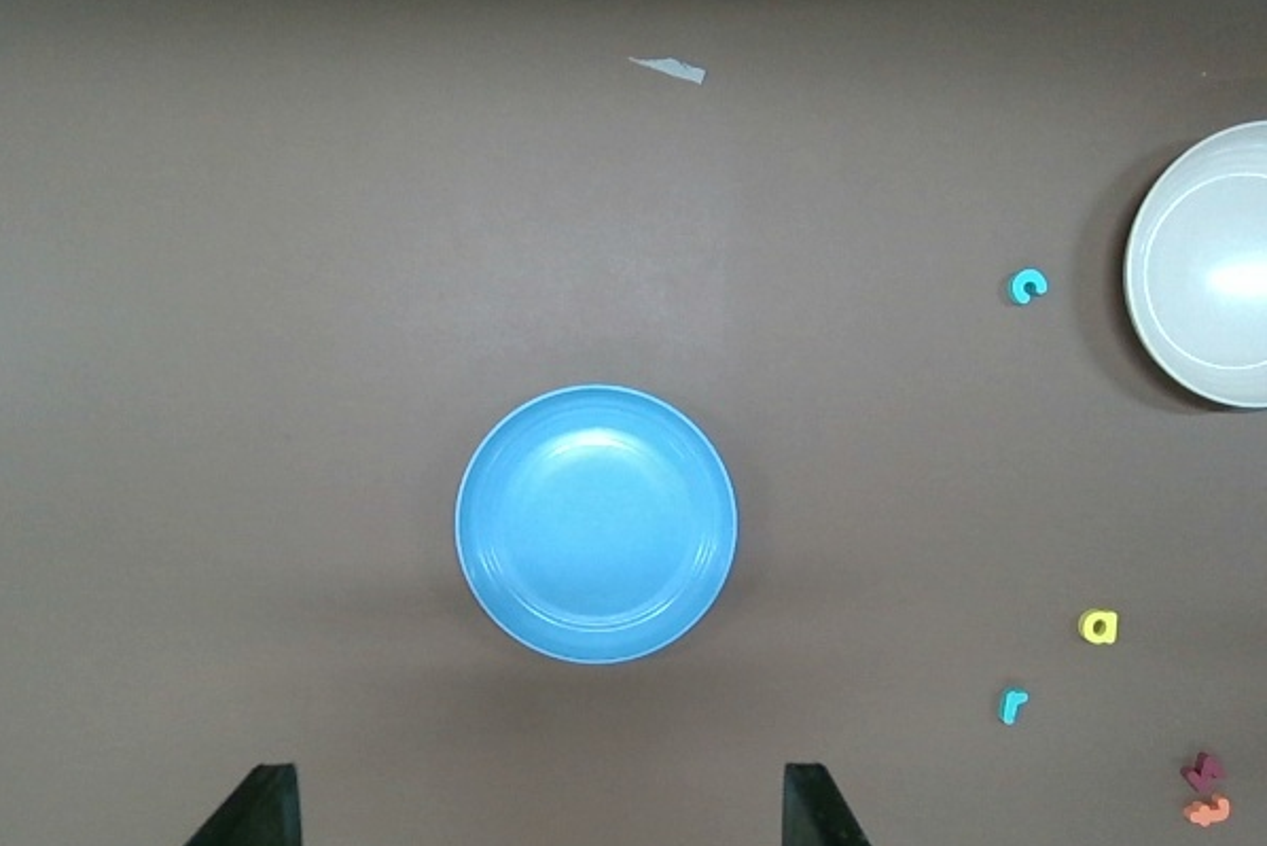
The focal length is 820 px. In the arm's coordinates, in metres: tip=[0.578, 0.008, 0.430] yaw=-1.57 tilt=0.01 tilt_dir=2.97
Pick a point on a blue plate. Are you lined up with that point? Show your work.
Blue plate: pixel (596, 499)
Spot straight below the gripper: (583, 496)
Error right in the image ~ 0.009 m
Error up in the image ~ -0.002 m
Image right, in the arm's axes = (cos(yaw), sin(yaw)) = (cos(-1.57), sin(-1.57)) = (0.001, -1.000)
Image up, in the arm's axes = (-sin(yaw), cos(yaw)) = (1.000, 0.001)
Move = error right * image right + error up * image up = 0.009 * (0.001, -1.000) + (-0.002) * (1.000, 0.001) = (-0.002, -0.009) m
Goal = tip + move = (0.578, 0.008) + (-0.002, -0.009) = (0.576, -0.001) m
Distance to move = sqrt((-0.002)**2 + (-0.009)**2) = 0.009 m
Lined up (within 0.02 m)? 0.009 < 0.02, so yes
